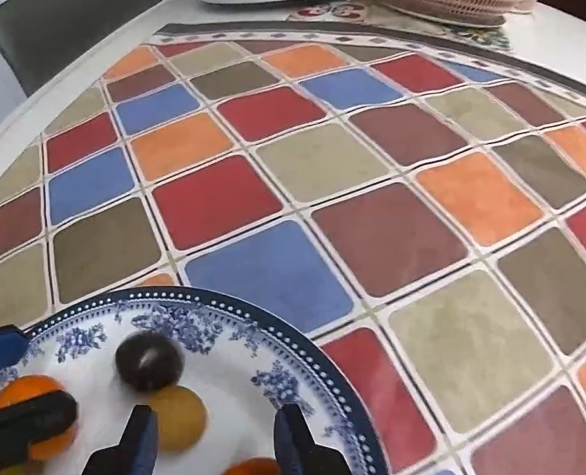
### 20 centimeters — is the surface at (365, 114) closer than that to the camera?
nope

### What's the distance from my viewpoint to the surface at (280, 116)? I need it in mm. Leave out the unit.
303

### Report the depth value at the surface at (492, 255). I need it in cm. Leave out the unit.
20.6

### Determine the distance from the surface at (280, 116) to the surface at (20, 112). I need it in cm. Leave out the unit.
34.2

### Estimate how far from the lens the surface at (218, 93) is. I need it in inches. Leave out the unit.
13.3

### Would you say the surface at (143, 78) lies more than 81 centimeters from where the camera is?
nope

